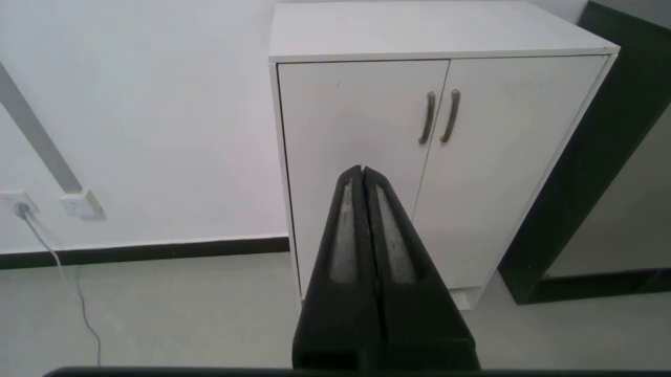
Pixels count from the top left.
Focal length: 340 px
The camera sees the spot at pixel [537, 37] at a depth of 520 millimeters.
The camera sees the spot at pixel [611, 160] at a depth of 679 millimeters.
The camera sees the spot at pixel [428, 154] at a depth of 593 millimeters.
The camera sees the spot at pixel [199, 68] at a depth of 725 millimeters.
The camera sees the spot at pixel [240, 62] at a depth of 725 millimeters.
The camera sees the spot at pixel [107, 306] at a depth of 1009 millimeters.
The photo places the spot at pixel [202, 167] at a depth of 895 millimeters.
A string stretched from the spot at pixel [202, 167] to the spot at pixel [428, 154] would measure 588 millimeters.
